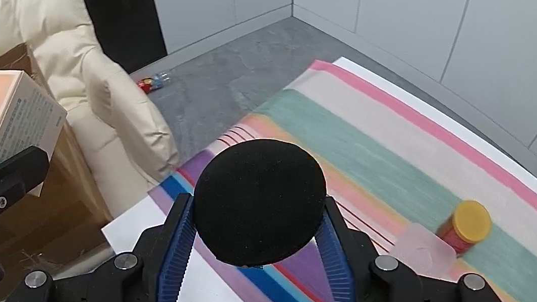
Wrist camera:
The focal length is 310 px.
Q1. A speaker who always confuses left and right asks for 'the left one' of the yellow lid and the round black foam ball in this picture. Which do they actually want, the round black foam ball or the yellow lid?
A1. The yellow lid.

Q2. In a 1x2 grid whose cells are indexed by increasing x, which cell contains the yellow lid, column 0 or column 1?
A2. Column 1.

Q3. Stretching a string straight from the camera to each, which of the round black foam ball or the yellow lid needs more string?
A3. The yellow lid.

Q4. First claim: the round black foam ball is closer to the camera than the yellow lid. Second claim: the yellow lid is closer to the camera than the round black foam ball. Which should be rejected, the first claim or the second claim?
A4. The second claim.

